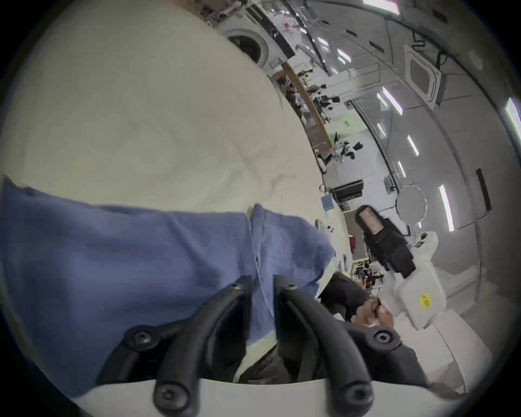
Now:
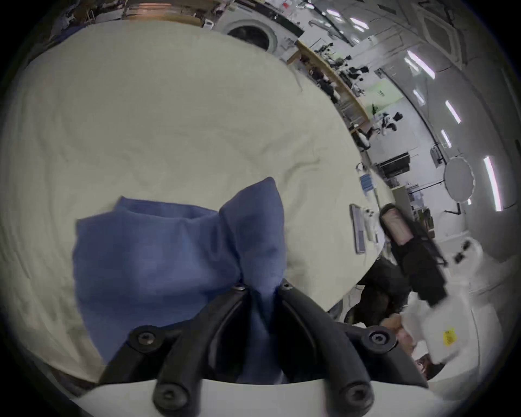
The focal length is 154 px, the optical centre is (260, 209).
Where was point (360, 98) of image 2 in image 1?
[326, 125]
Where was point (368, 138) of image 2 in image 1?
[326, 163]
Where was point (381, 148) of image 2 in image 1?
[336, 174]
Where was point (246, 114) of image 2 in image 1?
[242, 118]
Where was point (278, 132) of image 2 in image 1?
[265, 142]
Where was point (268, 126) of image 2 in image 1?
[258, 135]
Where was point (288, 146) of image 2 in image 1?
[272, 157]
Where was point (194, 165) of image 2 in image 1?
[197, 154]
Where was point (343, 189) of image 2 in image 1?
[310, 205]
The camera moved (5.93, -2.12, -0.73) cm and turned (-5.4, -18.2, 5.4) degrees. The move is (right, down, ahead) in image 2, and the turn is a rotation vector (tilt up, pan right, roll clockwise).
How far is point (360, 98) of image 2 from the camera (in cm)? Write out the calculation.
Match in image 1: (326, 125)
Lens distortion: too large to triangulate
Depth ≈ 312.6 cm
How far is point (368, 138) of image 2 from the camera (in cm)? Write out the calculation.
Match in image 1: (326, 163)
Lens distortion: too large to triangulate
Depth ≈ 301.4 cm
